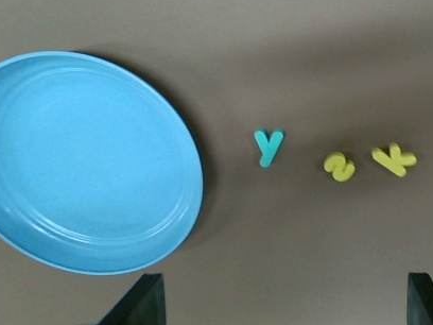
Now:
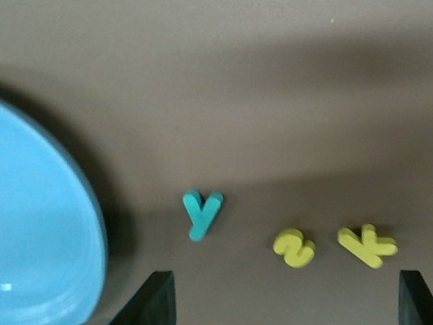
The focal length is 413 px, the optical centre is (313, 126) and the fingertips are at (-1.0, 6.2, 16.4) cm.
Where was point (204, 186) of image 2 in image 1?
[268, 124]
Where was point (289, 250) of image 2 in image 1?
[336, 167]
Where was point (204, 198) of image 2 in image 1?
[269, 133]
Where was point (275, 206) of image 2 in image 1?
[323, 135]
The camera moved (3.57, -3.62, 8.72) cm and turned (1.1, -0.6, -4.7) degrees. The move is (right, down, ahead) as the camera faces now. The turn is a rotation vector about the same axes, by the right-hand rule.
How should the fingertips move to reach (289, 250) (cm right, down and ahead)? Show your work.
Same point in image 1: (336, 167)
Lens distortion: small
Without the rotation = (336, 167) rotated by (-1.1, 0.6, 4.7) degrees = (337, 177)
Parallax in y = 177 − 250 = -73 px
Pixels from centre = 177 − 126 = 51 px
Depth = (focal length × move down − pixels from centre × move ahead) / parallax = (413 × (-3.62) − 51 × 8.72) / (-73) = (-1495.06 − 444.72) / (-73) = -1939.78 / (-73) = 26.6 cm
Right of the camera = (x − centre x) × depth / focal length = (289 − 313) × 26.6 / 413 = -1.5 cm
Down from the camera = (y − centre y) × depth / focal length = (250 − 126) × 26.6 / 413 = 8.0 cm
Offset = (right, down, depth) − fingertips = (-1.5, 8.0, 26.6) − (-1.0, 6.2, 16.4) = (-0.5, 1.8, 10.2) cm
Is that point where the fingertips would close? no
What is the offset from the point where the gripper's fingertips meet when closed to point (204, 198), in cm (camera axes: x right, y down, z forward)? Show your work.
Same point in image 1: (269, 133)
Lens distortion: small
Without the rotation = (269, 133) rotated by (-1.1, 0.6, 4.7) degrees = (273, 137)
Parallax in x = 273 − 204 = 69 px
Pixels from centre = 273 − 313 = -40 px
Depth = (focal length × move right − pixels from centre × move ahead) / parallax = (413 × 3.57 − (-40) × 8.72) / 69 = (1474.41 − (-348.8)) / 69 = 1823.21 / 69 = 26.4 cm
Right of the camera = (x − centre x) × depth / focal length = (204 − 313) × 26.4 / 413 = -7.0 cm
Down from the camera = (y − centre y) × depth / focal length = (198 − 126) × 26.4 / 413 = 4.6 cm
Offset = (right, down, depth) − fingertips = (-7.0, 4.6, 26.4) − (-1.0, 6.2, 16.4) = (-6.0, -1.6, 10.0) cm
Is that point where the fingertips would close? no
